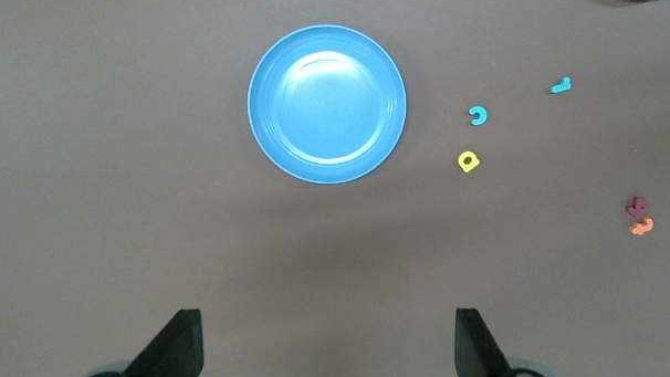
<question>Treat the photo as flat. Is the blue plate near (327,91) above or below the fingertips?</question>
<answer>above</answer>
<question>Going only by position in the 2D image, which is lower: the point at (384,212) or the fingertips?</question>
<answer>the fingertips</answer>
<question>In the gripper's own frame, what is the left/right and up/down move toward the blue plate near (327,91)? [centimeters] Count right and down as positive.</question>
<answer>-2.8, -11.1</answer>
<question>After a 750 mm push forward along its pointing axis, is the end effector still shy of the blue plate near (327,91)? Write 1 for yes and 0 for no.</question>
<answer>0</answer>
